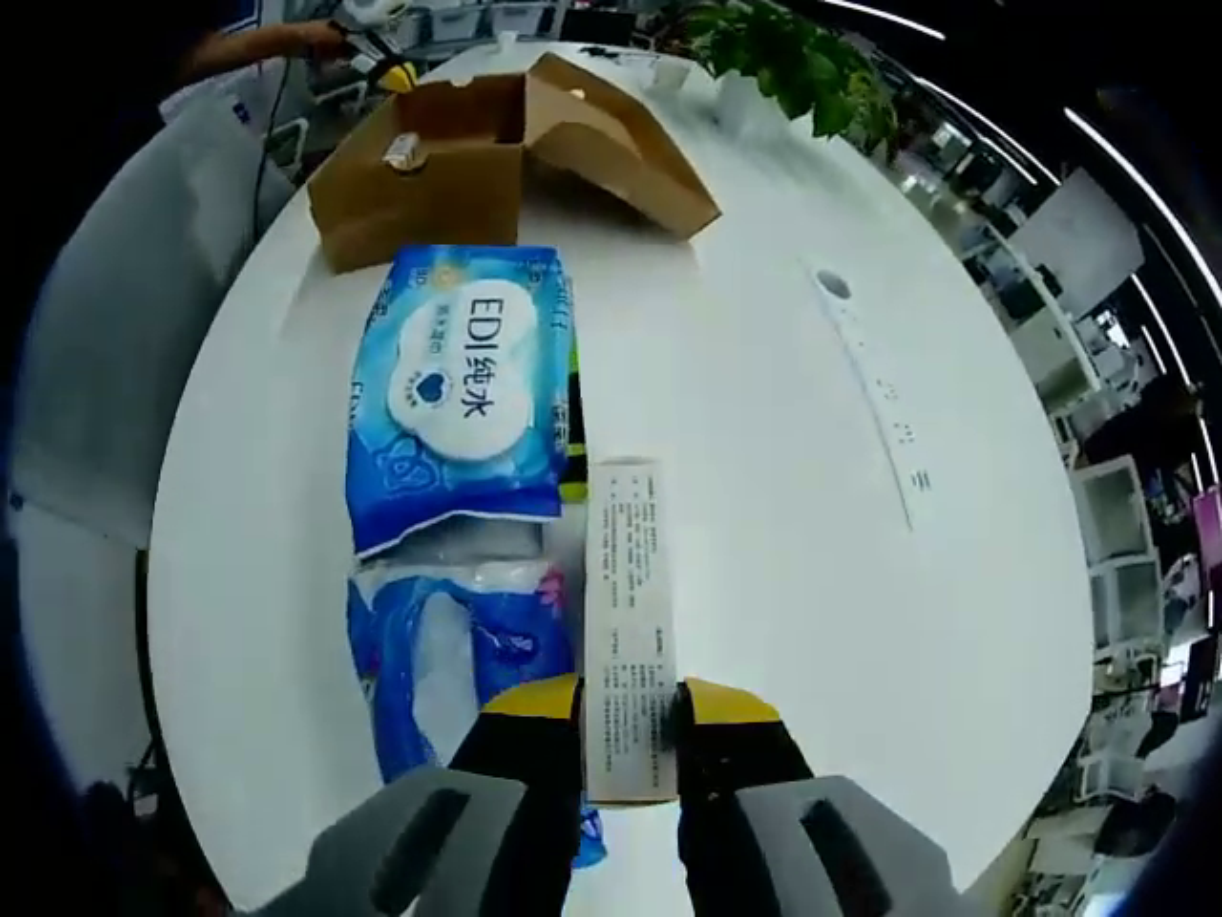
Comparing how far the long white printed carton @ (627,619) and the box @ (476,163) are from the camera, the farther is the box.
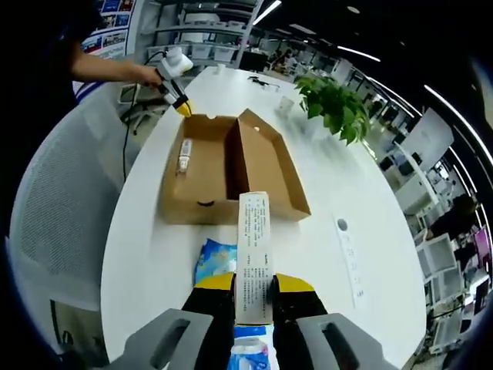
Comparing how far the blue packet @ (213,258) and the tube @ (184,156) are from the camera, the farther is the tube.
